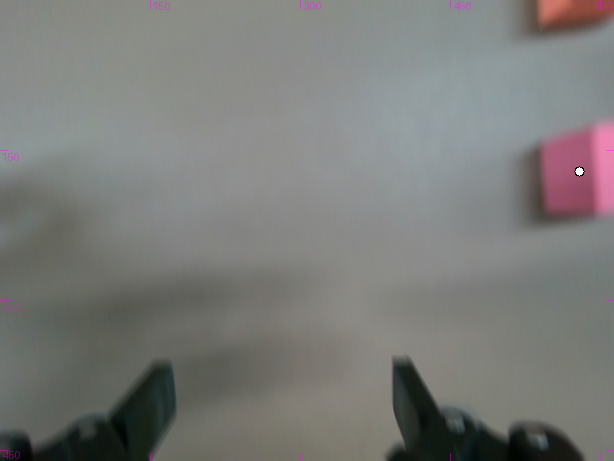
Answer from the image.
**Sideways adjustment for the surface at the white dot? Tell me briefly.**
Close to 20.8 cm right.

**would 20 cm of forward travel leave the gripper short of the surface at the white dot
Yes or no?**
no

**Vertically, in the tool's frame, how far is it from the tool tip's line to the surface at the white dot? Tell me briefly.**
Shift 9.1 cm up to line up.

